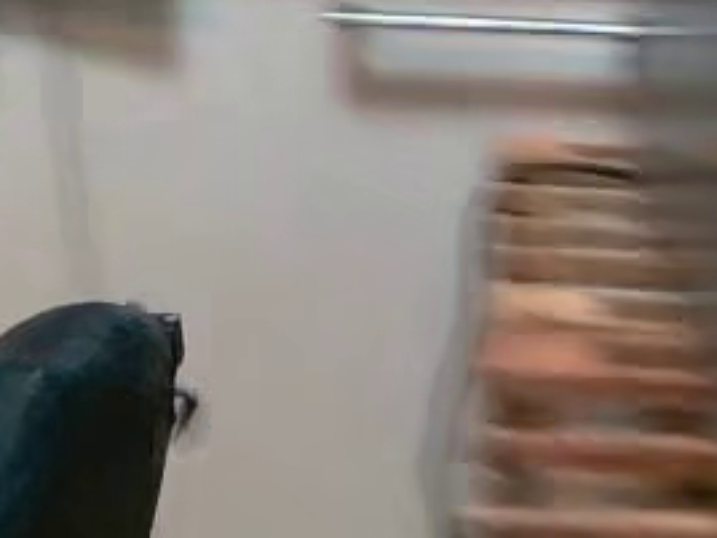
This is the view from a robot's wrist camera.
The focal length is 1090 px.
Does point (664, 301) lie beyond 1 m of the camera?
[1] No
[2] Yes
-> [1] No
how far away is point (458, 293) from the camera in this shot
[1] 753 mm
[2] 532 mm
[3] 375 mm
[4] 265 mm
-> [1] 753 mm
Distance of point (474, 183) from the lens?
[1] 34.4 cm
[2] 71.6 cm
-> [2] 71.6 cm
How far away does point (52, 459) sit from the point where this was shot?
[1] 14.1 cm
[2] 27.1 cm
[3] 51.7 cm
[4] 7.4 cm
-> [4] 7.4 cm
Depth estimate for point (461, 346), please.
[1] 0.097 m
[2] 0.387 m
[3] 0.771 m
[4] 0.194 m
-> [3] 0.771 m
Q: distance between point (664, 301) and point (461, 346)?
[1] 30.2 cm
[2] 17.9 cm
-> [1] 30.2 cm
